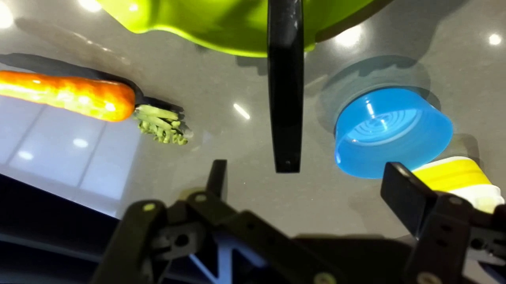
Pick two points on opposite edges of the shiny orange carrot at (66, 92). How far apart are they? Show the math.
Physical size ~ 2.9 cm
Edge pixels: (64, 108), (69, 77)
Size in pixels = sqrt((69 - 64)**2 + (108 - 77)**2) = 31 px
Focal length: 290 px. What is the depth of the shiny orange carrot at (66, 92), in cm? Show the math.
Distance = focal length * physical size / size in pixels = 290 * 2.9 / 31 = 27.1 cm
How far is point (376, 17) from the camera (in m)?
0.254
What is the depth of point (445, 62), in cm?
29.0
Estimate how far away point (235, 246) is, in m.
0.088
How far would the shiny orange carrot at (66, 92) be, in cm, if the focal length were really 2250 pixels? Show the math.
Distance = focal length * physical size / size in pixels = 2250 * 2.9 / 31 = 210.5 cm
